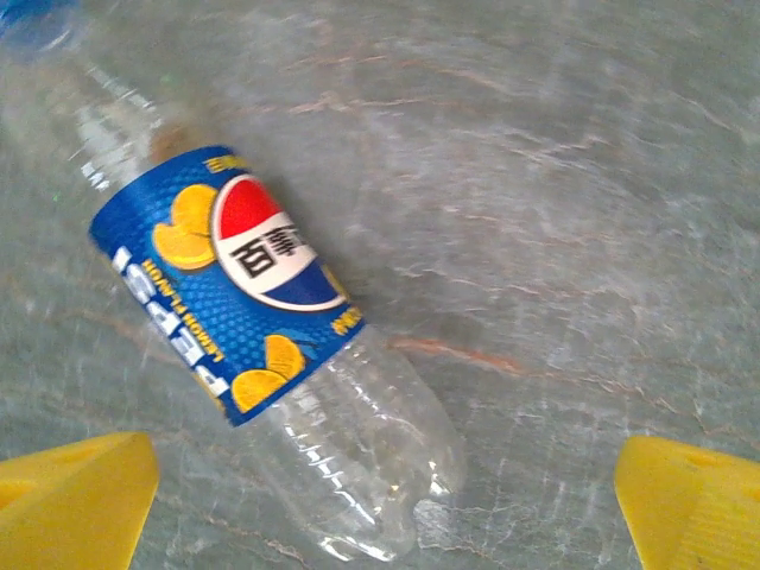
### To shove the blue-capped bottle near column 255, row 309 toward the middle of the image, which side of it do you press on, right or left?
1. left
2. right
1.

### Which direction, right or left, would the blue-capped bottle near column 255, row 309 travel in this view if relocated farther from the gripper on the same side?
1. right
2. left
2.

